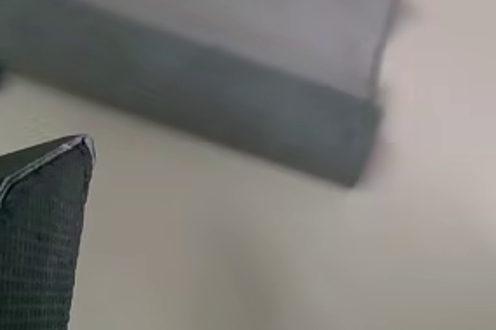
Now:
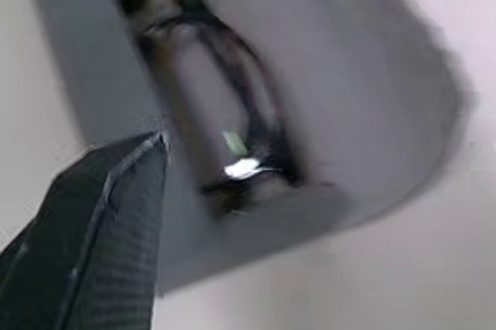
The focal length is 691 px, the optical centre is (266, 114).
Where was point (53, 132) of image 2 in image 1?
out of view
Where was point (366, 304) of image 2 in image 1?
out of view
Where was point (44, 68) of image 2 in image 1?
out of view
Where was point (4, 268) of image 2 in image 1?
on the gripper
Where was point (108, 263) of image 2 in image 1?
on the gripper
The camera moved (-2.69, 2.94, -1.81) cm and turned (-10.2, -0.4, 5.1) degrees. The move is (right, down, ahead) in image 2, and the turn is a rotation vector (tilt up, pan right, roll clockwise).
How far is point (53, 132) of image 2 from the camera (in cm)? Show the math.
In image 1: out of view, so can't triangulate
Depth: about 19.9 cm
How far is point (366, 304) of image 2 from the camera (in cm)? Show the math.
In image 1: out of view, so can't triangulate
Depth: about 17.7 cm
